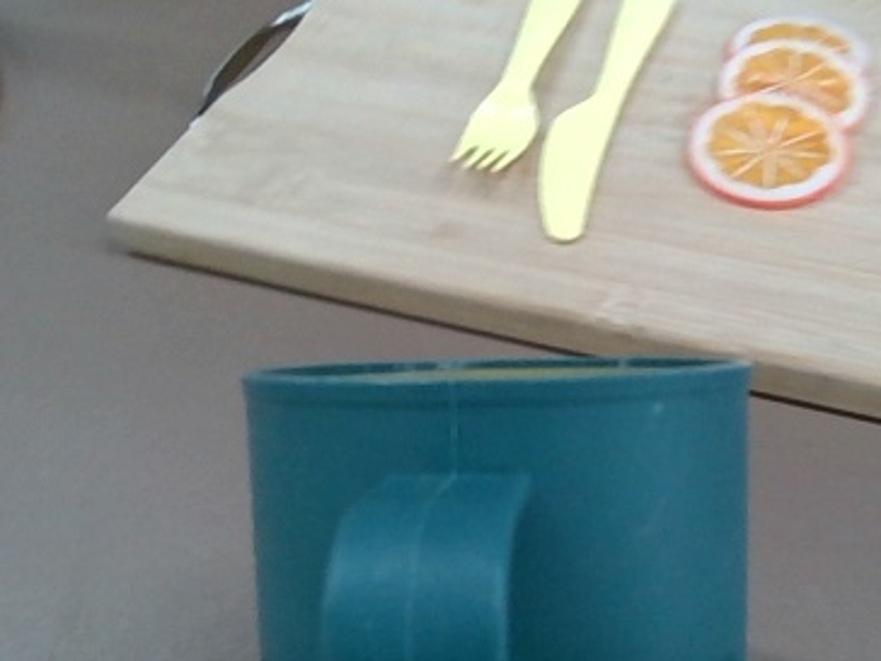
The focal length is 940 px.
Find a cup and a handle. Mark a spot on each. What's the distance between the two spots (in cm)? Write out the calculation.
Cup: pixel (499, 543), depth: about 10.3 cm
Handle: pixel (415, 616), depth: about 9.7 cm
Difference in the image plane: about 1.1 cm
Depth difference = 10.3 - 9.7 = 0.6 cm
Straight-line distance = sqrt(difference in the image plane^2 + depth difference^2) = sqrt(1.1^2 + 0.6^2) = 1.3 cm
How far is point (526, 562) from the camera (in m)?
0.114
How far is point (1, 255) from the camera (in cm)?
34.2
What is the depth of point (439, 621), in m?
0.097
